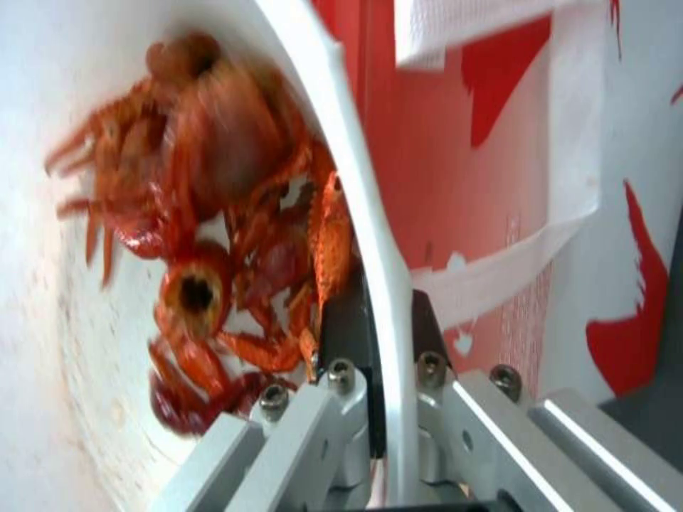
Point x=598, y=25 and point x=626, y=177: which one is nearer to the camera? Reply in plain English. Between point x=598, y=25 and point x=626, y=177, the one that comes first in depth is point x=598, y=25.
Point x=634, y=192 and point x=559, y=129: which one is nearer to the camera? Reply in plain English. Between point x=634, y=192 and point x=559, y=129, the one that comes first in depth is point x=559, y=129.
For this image, determine the depth of point x=608, y=134. Report lengths in centimetres. Reply in plain English. The distance between the lens and point x=608, y=134 is 22.5 cm.
Distance from point x=608, y=134 to point x=526, y=237 (centimetres)? Reply in plain English. Measured point to point, point x=526, y=237 and point x=608, y=134 are 7.4 cm apart.
Camera distance of point x=526, y=237 (centimetres)? Reply in plain English. The distance between the lens and point x=526, y=237 is 22.7 cm.
What's the depth to point x=486, y=241 (centimetres)? Reply in plain English. The camera depth at point x=486, y=241 is 21.7 cm.
